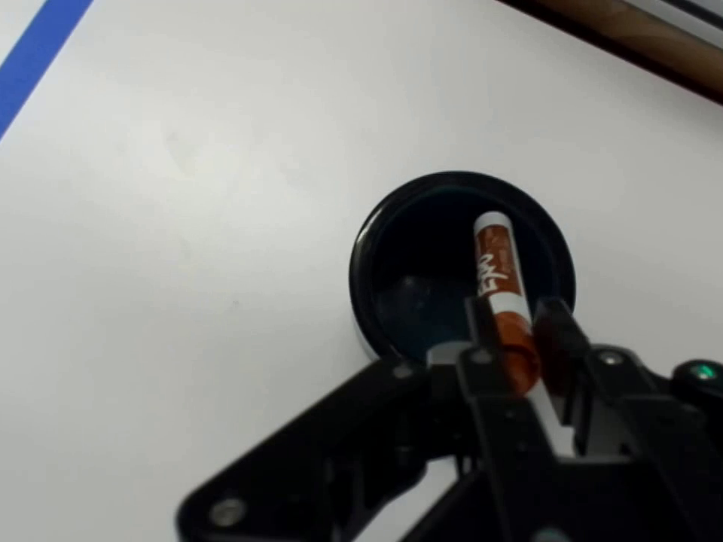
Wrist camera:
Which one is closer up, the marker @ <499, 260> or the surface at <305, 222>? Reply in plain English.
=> Comparing the marker @ <499, 260> and the surface at <305, 222>, the smaller distance from the camera belongs to the marker @ <499, 260>.
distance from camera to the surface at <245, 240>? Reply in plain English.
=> Judging by eye, the surface at <245, 240> is 0.342 m from the camera.
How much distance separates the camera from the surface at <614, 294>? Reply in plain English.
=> In this image, the depth of the surface at <614, 294> is roughly 0.348 m.
